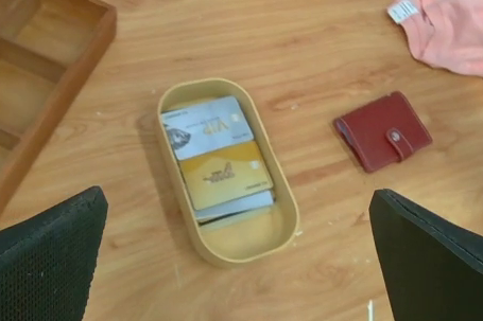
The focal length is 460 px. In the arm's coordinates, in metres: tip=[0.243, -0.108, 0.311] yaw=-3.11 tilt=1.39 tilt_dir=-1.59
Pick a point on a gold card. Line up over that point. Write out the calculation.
Gold card: at (225, 174)
Going straight down, the gripper lands at: (157, 313)
Error right in the image ≈ 0.053 m
Error up in the image ≈ 0.131 m
Image right, in the arm's axes = (cos(yaw), sin(yaw)) = (cos(-3.11), sin(-3.11)) = (-1.000, -0.032)
Image up, in the arm's axes = (-sin(yaw), cos(yaw)) = (0.032, -1.000)
Move = error right · image right + error up · image up = 0.053 · (-1.000, -0.032) + 0.131 · (0.032, -1.000) = (-0.049, -0.133) m
New position = tip + move = (0.243, -0.108) + (-0.049, -0.133) = (0.194, -0.241) m
Distance to move = √((-0.049)² + (-0.133)²) = 0.142 m
Already lined up (within 0.02 m)? 0.142 ≥ 0.02, so no
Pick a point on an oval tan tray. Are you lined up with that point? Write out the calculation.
Oval tan tray: at (231, 244)
Going straight down, the gripper lands at: (157, 313)
Error right in the image ≈ 0.065 m
Error up in the image ≈ 0.066 m
Image right, in the arm's axes = (cos(yaw), sin(yaw)) = (cos(-3.11), sin(-3.11)) = (-1.000, -0.032)
Image up, in the arm's axes = (-sin(yaw), cos(yaw)) = (0.032, -1.000)
Move = error right · image right + error up · image up = 0.065 · (-1.000, -0.032) + 0.066 · (0.032, -1.000) = (-0.063, -0.068) m
New position = tip + move = (0.243, -0.108) + (-0.063, -0.068) = (0.180, -0.176) m
Distance to move = √((-0.063)² + (-0.068)²) = 0.093 m
Lined up (within 0.02 m)? 0.093 ≥ 0.02, so no
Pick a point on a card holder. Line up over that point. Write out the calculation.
Card holder: at (381, 129)
Going straight down, the gripper lands at: (157, 313)
Error right in the image ≈ 0.240 m
Error up in the image ≈ 0.213 m
Image right, in the arm's axes = (cos(yaw), sin(yaw)) = (cos(-3.11), sin(-3.11)) = (-1.000, -0.032)
Image up, in the arm's axes = (-sin(yaw), cos(yaw)) = (0.032, -1.000)
Move = error right · image right + error up · image up = 0.240 · (-1.000, -0.032) + 0.213 · (0.032, -1.000) = (-0.233, -0.221) m
New position = tip + move = (0.243, -0.108) + (-0.233, -0.221) = (0.010, -0.329) m
Distance to move = √((-0.233)² + (-0.221)²) = 0.321 m
Already lined up (within 0.02 m)? 0.321 ≥ 0.02, so no
